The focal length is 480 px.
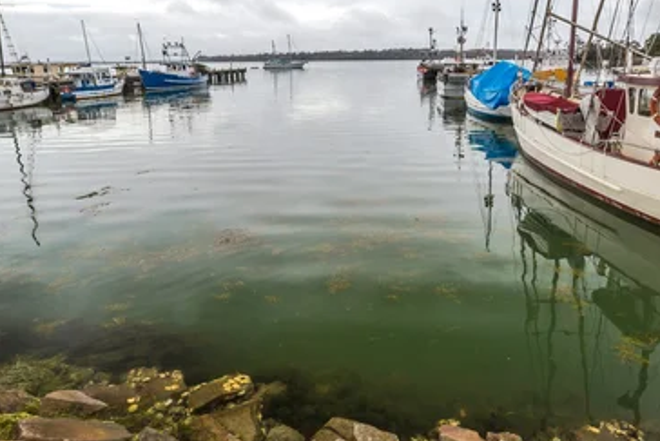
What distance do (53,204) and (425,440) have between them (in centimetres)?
1410

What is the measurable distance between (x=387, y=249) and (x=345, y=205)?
3592mm

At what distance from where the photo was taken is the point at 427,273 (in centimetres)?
985

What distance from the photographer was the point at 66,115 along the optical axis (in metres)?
41.9

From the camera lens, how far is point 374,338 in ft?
25.5

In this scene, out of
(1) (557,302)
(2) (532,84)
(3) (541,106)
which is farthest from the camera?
(2) (532,84)

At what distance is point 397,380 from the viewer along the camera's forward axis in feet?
22.3

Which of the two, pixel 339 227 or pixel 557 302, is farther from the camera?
pixel 339 227

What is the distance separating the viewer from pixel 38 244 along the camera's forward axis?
12479 mm

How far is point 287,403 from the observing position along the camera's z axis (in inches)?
257

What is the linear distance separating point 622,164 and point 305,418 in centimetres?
1076

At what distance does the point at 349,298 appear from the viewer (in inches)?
356

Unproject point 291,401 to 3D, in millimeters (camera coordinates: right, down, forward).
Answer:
(-449, 2313, 6541)

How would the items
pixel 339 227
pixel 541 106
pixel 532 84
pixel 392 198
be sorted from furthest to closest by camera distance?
pixel 532 84 → pixel 541 106 → pixel 392 198 → pixel 339 227

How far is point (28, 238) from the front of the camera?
12.9 metres

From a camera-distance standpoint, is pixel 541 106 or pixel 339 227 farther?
pixel 541 106

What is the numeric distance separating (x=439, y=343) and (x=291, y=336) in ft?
7.74

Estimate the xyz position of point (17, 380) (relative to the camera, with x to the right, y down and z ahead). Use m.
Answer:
(-4.17, 2.13, 7.41)

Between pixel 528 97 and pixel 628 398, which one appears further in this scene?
pixel 528 97

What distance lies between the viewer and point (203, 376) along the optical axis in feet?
23.6

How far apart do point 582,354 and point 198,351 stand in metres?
5.84

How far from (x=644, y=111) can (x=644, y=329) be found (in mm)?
7586

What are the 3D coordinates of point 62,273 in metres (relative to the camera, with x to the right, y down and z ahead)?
(-5.33, 1.01, 10.75)
